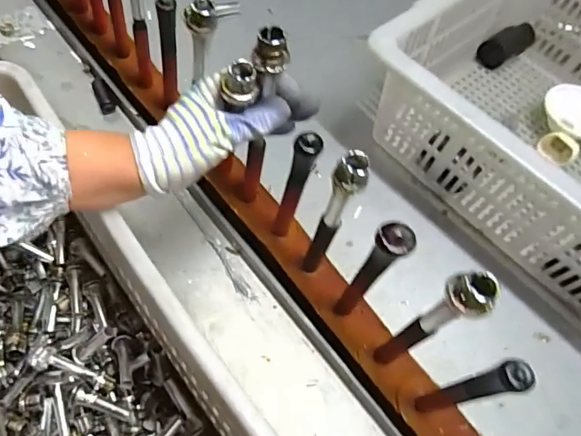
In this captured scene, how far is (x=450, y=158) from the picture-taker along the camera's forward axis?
0.544 m

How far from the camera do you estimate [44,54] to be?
1.950 ft

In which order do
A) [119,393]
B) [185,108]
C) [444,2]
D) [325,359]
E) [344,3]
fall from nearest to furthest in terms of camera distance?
[185,108] → [325,359] → [119,393] → [444,2] → [344,3]

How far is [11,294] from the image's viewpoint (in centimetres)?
54.2

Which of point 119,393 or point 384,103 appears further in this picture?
point 384,103

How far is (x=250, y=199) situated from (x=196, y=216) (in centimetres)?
6.2

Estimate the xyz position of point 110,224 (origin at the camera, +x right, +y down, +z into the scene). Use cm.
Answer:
(-14.9, 0.5, 36.1)

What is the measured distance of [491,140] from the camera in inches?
18.73

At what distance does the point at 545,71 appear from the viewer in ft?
2.443

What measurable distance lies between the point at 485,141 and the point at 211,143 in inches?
10.83

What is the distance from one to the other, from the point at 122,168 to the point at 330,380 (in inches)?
10.91

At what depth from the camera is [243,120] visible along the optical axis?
0.354m

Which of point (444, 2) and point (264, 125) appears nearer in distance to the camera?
point (264, 125)

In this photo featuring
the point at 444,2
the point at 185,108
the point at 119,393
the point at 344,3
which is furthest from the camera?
the point at 344,3

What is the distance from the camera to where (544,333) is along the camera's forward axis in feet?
1.735

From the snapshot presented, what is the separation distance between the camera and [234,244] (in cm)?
49.5

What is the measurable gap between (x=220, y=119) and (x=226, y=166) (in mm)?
174

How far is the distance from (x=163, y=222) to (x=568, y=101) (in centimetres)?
54.0

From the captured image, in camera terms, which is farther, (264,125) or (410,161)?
(410,161)

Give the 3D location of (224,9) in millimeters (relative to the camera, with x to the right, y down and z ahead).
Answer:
(-102, -304, 687)

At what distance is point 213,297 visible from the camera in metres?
0.461

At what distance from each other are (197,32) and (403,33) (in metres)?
0.236

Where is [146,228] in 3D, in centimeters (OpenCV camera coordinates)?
(-15.8, 1.1, 47.9)
